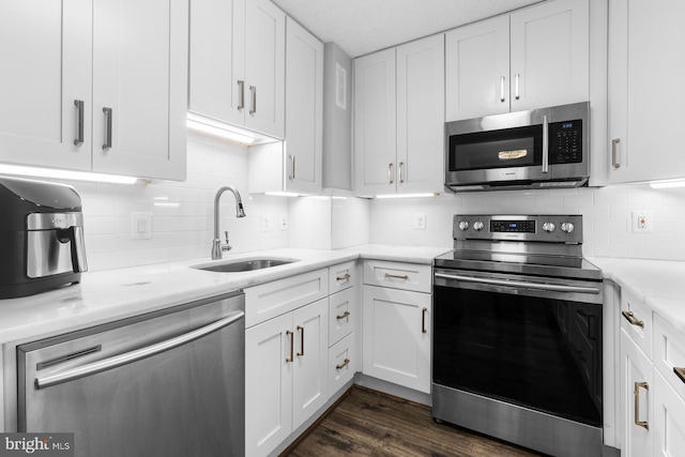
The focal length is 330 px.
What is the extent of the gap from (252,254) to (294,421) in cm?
101

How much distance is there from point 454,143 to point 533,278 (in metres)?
0.98

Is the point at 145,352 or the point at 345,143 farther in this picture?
the point at 345,143

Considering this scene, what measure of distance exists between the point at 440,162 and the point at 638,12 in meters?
1.16

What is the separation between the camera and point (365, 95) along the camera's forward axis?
2.58m

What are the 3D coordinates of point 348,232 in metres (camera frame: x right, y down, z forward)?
(0.05, 0.03, 2.58)

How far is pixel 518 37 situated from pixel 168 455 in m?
2.67

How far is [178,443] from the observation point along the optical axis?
110 centimetres

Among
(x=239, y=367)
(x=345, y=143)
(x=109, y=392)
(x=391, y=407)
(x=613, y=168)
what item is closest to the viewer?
(x=109, y=392)

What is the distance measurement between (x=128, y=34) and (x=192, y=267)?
1.02 metres

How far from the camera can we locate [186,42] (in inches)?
57.7

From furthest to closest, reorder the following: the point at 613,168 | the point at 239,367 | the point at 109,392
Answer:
the point at 613,168 > the point at 239,367 > the point at 109,392

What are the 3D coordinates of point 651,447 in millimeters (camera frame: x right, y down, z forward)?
(1052, 747, 1134)

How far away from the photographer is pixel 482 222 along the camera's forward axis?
2.33 m

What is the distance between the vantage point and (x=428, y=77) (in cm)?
232

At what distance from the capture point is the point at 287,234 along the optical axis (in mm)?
2564

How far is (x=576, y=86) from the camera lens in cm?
188

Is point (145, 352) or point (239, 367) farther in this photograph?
point (239, 367)

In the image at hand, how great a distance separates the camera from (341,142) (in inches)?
99.0

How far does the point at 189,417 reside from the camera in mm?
1141

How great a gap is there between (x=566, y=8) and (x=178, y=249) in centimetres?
257

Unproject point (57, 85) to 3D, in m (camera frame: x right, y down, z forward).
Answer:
(-0.92, -0.46, 1.08)

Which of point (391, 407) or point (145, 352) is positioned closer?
point (145, 352)
